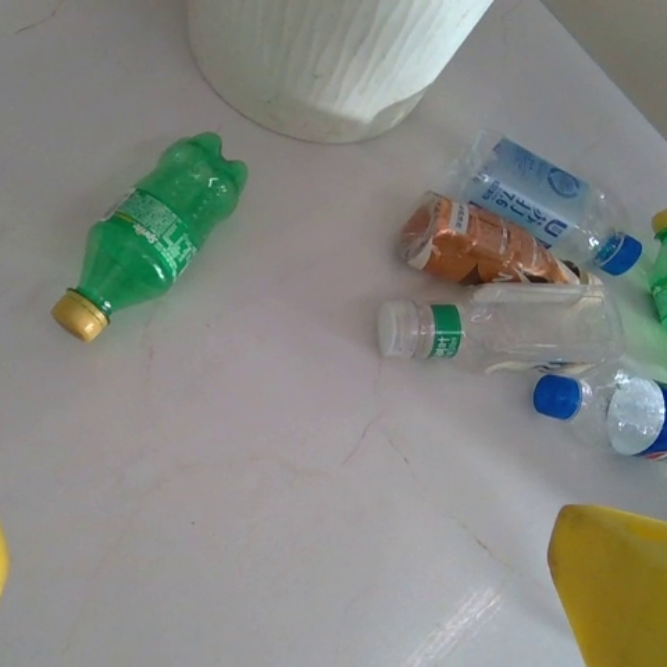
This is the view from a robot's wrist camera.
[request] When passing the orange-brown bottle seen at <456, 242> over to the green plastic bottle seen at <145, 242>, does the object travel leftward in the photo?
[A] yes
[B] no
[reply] A
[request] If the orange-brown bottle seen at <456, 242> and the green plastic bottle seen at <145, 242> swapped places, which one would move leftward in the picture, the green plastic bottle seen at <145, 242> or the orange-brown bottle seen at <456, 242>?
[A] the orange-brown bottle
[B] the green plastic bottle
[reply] A
